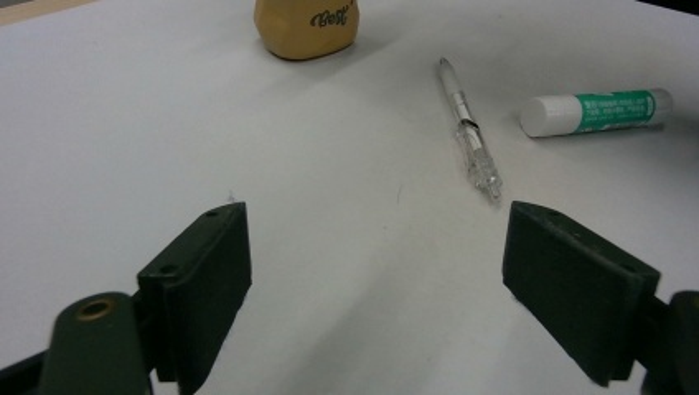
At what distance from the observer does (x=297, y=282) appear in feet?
0.54

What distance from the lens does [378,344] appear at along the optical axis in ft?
0.49

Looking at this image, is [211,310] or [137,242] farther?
[137,242]

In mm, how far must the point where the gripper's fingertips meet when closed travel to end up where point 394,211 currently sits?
83

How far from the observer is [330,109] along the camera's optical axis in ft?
0.82

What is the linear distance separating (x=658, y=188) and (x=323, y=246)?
8.25 inches

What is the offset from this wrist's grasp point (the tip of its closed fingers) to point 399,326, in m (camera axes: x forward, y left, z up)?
(0.040, -0.012, -0.048)

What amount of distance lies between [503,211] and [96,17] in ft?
1.23

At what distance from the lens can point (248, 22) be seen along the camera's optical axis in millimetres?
328

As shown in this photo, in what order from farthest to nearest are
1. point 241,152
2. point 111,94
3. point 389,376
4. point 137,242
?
point 111,94
point 241,152
point 137,242
point 389,376

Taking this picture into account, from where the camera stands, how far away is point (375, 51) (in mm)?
305

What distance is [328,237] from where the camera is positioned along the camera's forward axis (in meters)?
0.18

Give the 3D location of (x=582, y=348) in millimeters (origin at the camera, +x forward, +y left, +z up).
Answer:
(75, -49, -32)

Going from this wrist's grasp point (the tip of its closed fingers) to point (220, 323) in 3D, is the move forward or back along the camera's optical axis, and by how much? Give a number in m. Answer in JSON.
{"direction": "back", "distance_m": 0.034}

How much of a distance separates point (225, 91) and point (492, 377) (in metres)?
0.24

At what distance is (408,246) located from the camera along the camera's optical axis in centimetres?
18.1

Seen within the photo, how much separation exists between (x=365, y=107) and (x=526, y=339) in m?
0.17

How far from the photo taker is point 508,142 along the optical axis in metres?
0.24

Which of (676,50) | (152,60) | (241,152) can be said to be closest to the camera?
(241,152)

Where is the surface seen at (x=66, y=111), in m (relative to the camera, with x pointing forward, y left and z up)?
(0.232, 0.185, 0.057)

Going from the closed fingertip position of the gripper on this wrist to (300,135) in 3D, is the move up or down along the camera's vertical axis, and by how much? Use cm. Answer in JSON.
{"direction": "up", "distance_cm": 4.7}

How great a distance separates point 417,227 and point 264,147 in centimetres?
10.5

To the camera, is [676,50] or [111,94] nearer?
[111,94]

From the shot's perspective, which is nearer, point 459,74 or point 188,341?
point 188,341

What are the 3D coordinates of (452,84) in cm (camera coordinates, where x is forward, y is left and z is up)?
(26.5, -7.6, 8.4)

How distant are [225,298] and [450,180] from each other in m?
0.16

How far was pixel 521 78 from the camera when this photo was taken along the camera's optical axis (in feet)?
0.96
